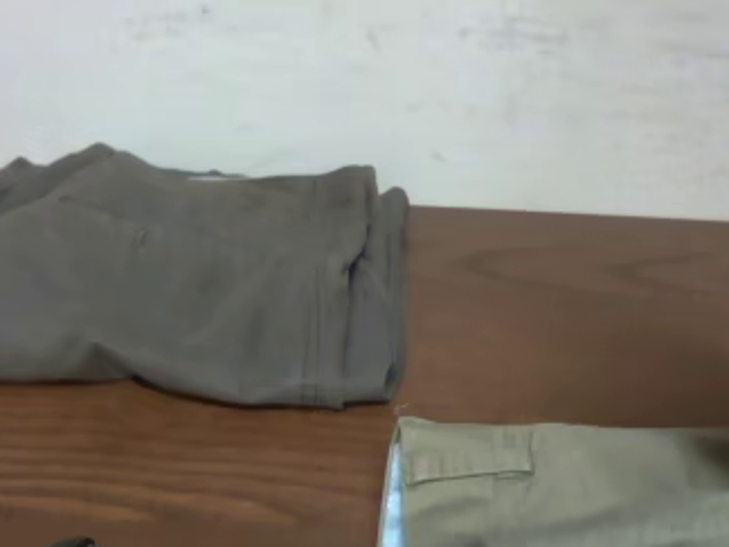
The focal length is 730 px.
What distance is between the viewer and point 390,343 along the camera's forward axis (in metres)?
0.404

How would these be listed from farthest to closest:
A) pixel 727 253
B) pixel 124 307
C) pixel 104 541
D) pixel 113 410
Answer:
pixel 727 253, pixel 124 307, pixel 113 410, pixel 104 541

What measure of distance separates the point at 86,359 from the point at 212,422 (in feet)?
0.240

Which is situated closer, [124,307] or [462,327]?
[124,307]

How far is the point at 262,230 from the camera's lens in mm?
496

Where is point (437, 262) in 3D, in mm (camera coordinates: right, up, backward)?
(54, 8, -527)

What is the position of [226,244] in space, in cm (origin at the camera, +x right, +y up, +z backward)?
(-8.6, 1.8, -48.0)

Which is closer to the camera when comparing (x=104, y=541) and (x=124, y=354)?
(x=104, y=541)

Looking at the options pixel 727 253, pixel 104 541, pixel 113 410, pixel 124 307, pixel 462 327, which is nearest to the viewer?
pixel 104 541

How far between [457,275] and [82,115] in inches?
12.47

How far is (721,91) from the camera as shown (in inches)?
21.50

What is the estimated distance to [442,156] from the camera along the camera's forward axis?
589mm

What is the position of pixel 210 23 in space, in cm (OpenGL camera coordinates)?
(-10.9, 18.0, -55.7)

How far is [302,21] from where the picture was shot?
0.550 metres

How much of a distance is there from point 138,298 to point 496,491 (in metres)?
0.224

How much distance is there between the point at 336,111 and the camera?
0.579m

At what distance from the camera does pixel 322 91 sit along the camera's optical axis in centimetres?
57.2

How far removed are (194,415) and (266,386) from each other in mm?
38

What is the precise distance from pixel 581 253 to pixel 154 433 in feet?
1.088

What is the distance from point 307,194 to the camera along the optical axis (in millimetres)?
540

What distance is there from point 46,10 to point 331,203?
0.817 ft

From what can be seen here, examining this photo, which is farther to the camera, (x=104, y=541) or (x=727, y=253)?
(x=727, y=253)

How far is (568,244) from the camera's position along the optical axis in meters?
0.556
